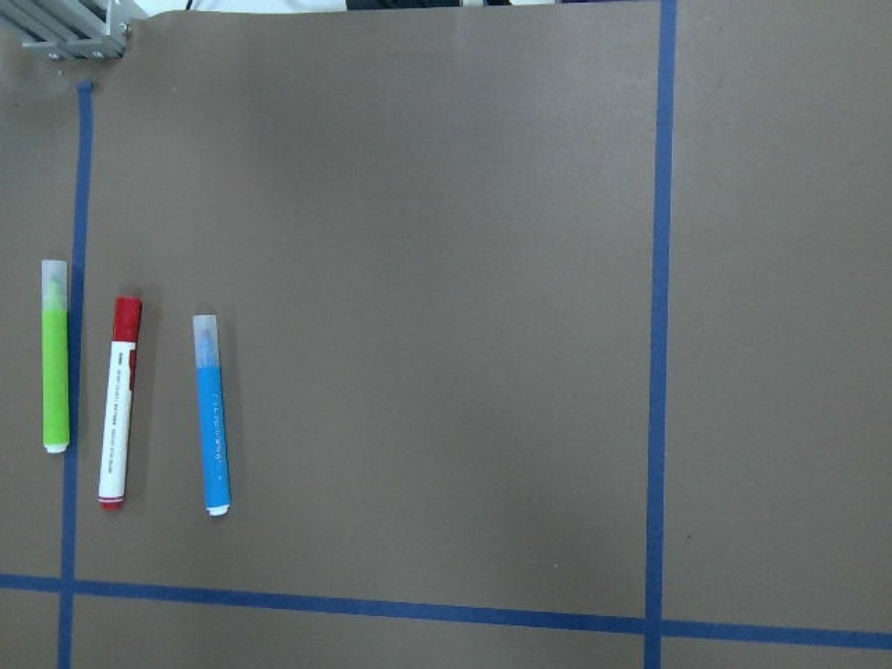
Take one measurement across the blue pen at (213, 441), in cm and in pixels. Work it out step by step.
Physical span ~ 13.3 cm
Opposite edges: (204, 315), (219, 515)
Span in the image = sqrt((219 - 204)**2 + (515 - 315)**2) = 201 px
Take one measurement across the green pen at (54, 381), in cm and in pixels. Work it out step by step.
Physical span ~ 13.3 cm
Opposite edges: (53, 261), (56, 452)
Span in the image = sqrt((56 - 53)**2 + (452 - 261)**2) = 191 px
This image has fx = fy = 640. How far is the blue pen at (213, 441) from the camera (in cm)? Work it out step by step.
Depth = focal length * physical span / span in the image = 640 * 13.3 / 201 = 42.3 cm
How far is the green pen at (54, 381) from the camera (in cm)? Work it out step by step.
Depth = focal length * physical span / span in the image = 640 * 13.3 / 191 = 44.6 cm
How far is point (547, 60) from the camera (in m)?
0.42
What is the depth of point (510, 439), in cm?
41.6
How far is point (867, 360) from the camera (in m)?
0.40
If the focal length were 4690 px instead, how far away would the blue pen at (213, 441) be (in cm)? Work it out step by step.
Depth = focal length * physical span / span in the image = 4690 * 13.3 / 201 = 310.3 cm
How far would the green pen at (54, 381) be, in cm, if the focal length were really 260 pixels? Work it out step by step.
Depth = focal length * physical span / span in the image = 260 * 13.3 / 191 = 18.1 cm
